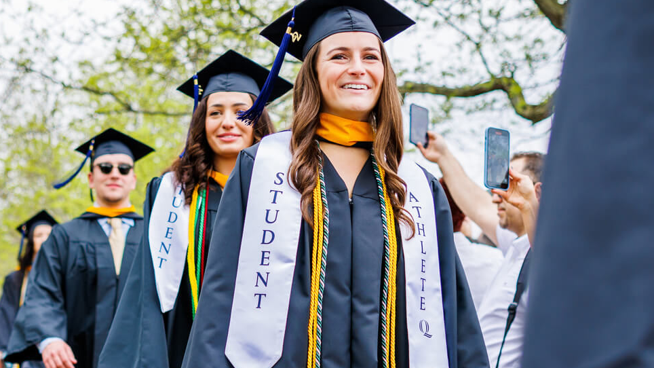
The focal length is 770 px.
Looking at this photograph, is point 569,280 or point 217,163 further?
point 217,163

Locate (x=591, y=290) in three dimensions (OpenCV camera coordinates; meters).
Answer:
(0.17, 0.07, 0.49)

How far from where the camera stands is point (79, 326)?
5360 mm

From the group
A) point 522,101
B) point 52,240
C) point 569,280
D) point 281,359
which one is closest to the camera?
point 569,280

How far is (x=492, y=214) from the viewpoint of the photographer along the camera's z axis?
4945mm

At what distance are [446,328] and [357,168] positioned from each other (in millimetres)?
660

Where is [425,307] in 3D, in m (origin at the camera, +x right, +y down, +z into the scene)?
(0.33, 0.42, 2.65)

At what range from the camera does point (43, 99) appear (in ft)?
37.6

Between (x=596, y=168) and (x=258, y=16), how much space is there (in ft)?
25.4

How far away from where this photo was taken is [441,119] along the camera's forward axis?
884cm

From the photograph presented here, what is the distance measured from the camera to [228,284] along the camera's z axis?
252 cm

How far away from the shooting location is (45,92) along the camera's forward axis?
1105cm

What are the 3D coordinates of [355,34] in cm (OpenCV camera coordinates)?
(11, -57, 293)

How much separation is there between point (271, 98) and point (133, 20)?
15.1 ft

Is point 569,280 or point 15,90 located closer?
point 569,280

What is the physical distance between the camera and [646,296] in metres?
0.46

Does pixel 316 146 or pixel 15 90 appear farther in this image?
pixel 15 90

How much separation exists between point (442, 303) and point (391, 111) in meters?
0.76

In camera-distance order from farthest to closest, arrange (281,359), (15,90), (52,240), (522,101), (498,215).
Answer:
(15,90) > (522,101) > (52,240) > (498,215) > (281,359)

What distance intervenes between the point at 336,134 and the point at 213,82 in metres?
1.83

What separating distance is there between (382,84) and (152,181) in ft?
5.62

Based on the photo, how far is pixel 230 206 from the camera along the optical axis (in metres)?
2.68

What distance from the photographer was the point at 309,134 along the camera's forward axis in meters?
2.84
